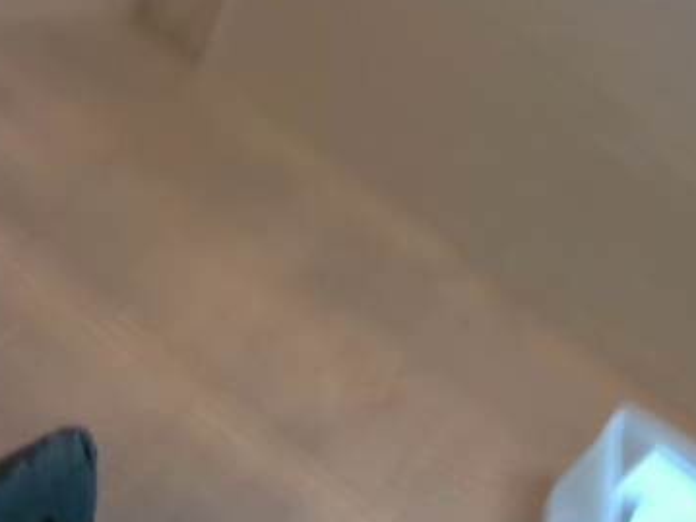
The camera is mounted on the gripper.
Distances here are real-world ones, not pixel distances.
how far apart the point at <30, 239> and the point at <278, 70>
About 36.6 cm.
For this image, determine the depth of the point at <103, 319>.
About 44.5 cm.
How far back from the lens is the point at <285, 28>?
About 70.4 cm.
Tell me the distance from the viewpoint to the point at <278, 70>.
About 73.3 cm.
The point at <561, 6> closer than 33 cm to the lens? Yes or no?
No.
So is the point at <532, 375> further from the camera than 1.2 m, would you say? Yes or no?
No.
